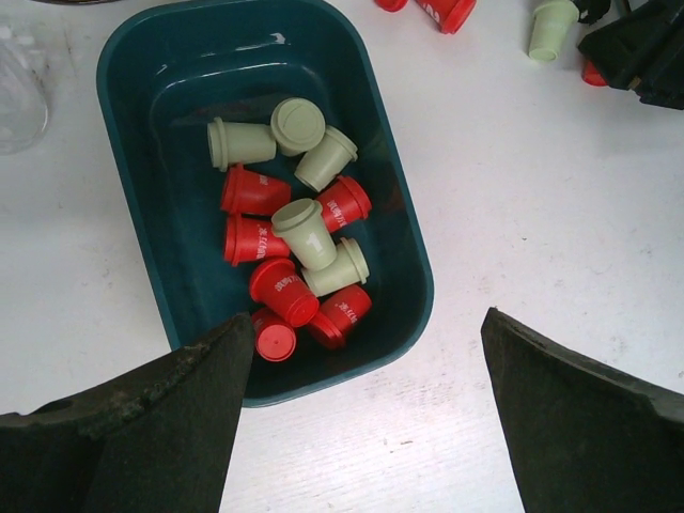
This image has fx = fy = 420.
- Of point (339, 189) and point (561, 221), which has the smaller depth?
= point (339, 189)
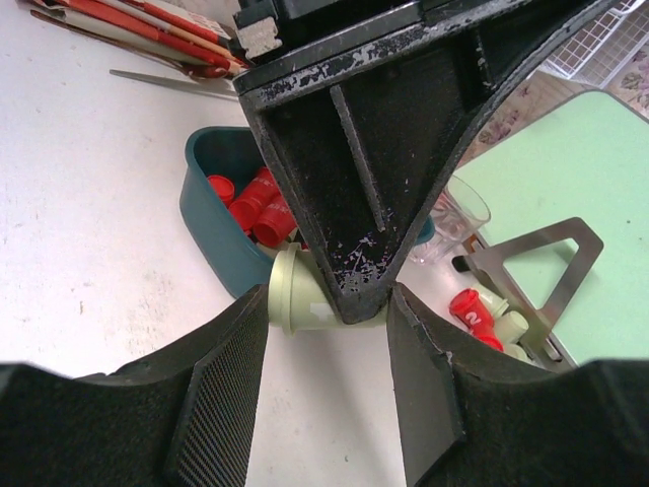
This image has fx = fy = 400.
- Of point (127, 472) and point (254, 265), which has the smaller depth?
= point (127, 472)
